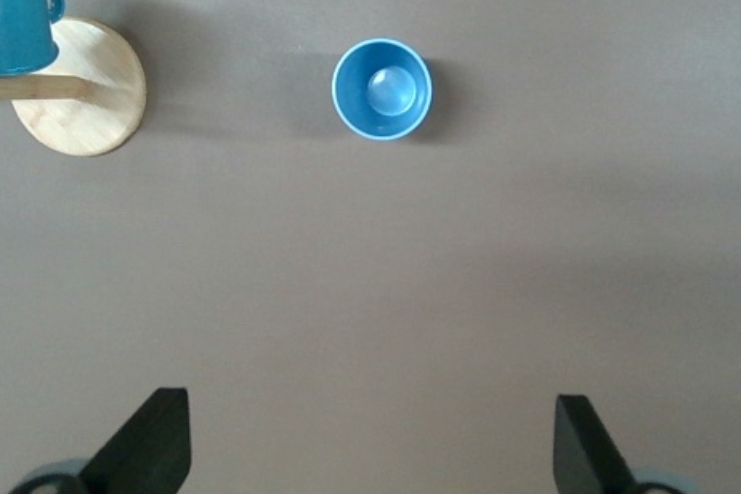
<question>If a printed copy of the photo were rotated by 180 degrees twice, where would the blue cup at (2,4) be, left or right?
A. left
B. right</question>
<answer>A</answer>
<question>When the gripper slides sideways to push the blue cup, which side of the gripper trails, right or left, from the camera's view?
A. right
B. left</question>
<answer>A</answer>
